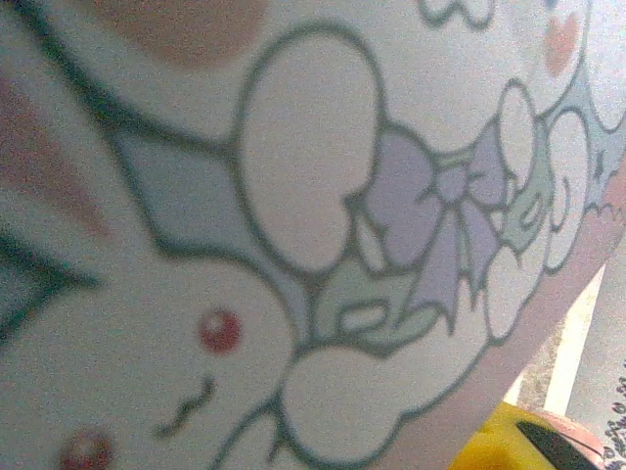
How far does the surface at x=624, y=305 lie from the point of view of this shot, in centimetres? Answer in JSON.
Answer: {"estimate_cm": 53.1}
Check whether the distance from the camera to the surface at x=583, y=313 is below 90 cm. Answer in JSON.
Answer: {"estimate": true}
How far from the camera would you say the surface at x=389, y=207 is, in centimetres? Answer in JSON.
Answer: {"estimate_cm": 4.4}
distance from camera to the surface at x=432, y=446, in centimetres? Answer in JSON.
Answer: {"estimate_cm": 4.9}
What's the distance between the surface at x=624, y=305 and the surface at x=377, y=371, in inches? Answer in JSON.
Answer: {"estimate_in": 25.9}
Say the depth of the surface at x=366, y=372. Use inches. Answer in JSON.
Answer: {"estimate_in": 1.8}
